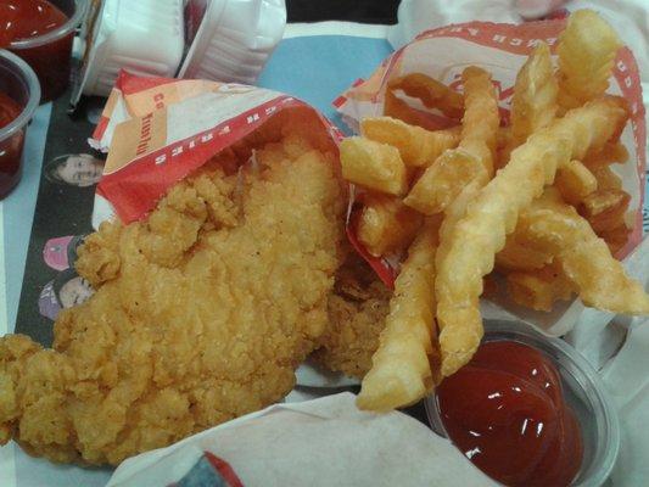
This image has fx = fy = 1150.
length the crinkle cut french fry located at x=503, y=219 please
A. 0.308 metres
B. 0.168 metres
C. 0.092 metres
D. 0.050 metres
C
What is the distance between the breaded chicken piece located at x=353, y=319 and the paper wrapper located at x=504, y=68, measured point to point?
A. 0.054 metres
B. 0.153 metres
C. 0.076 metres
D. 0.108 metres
D
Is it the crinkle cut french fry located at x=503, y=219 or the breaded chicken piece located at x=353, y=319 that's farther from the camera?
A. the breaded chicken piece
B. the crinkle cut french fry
A
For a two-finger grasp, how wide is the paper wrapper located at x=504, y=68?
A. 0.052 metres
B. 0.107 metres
B
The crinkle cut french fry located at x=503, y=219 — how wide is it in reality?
0.014 metres
